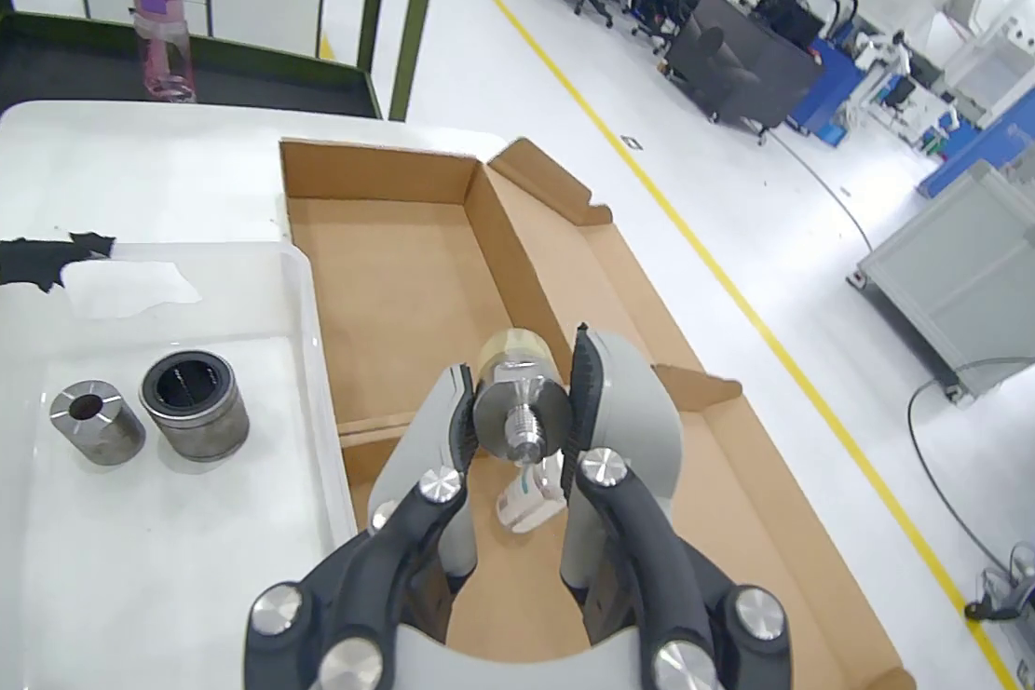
1. How wide must the gripper open to fit around the metal fitting @ (88, 414)?
about 4.1 cm
2. What length does the metal fitting @ (88, 414) have?
about 6.0 cm
3. I'd like the distance from the camera to the pink bottle.
about 58.8 cm
